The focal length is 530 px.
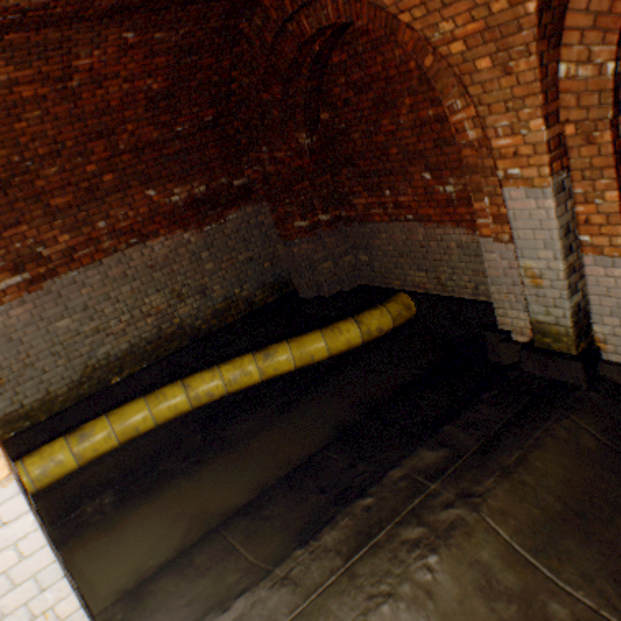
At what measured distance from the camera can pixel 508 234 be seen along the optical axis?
496 cm

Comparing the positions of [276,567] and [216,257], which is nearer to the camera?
[276,567]

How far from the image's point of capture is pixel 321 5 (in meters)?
5.67

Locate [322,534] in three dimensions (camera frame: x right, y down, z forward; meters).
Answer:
(0.10, 1.65, 4.02)

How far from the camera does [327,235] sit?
816 cm

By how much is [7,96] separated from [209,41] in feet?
7.91

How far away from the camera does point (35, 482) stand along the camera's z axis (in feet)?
19.6

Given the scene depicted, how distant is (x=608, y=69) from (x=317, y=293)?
557 centimetres

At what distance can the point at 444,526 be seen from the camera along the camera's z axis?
12.3 ft

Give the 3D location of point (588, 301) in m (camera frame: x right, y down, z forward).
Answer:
(2.46, -0.09, 4.59)

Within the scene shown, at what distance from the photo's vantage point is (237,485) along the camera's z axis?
568 cm

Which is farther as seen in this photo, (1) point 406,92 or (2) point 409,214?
(2) point 409,214

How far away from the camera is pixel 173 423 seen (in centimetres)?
699

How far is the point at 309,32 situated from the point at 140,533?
5.80 metres

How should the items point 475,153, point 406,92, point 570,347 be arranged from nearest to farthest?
point 570,347, point 475,153, point 406,92

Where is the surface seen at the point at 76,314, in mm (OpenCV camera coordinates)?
(-3070, 31, 6986)

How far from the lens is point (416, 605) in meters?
3.35

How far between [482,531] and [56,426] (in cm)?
553

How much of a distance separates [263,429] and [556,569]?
3734 mm

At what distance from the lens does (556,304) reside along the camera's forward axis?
15.2 feet

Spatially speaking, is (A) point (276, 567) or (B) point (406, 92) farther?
(B) point (406, 92)

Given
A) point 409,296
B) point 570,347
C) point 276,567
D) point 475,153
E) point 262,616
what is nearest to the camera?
point 262,616

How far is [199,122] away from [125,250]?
6.75 feet
